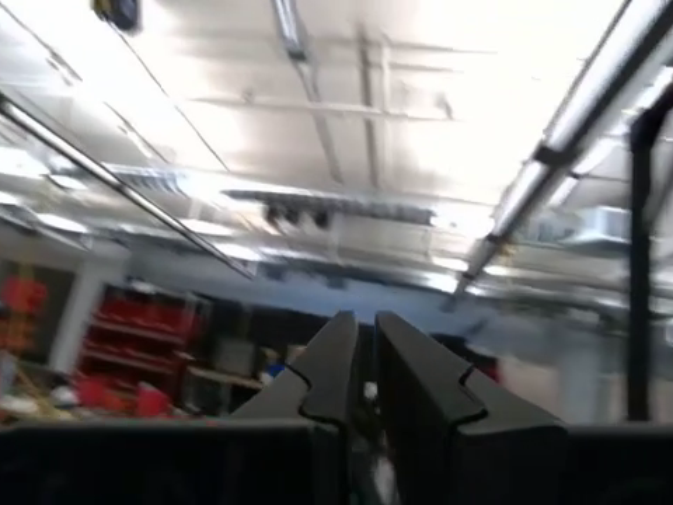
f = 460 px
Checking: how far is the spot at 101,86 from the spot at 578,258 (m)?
3.992 metres
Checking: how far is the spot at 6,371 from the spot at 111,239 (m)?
2.896 metres
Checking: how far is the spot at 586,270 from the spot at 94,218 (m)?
5.057 metres
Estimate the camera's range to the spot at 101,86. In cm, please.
317.5 centimetres
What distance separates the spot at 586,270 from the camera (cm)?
403.9 centimetres
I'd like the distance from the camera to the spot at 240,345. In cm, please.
487.0 centimetres
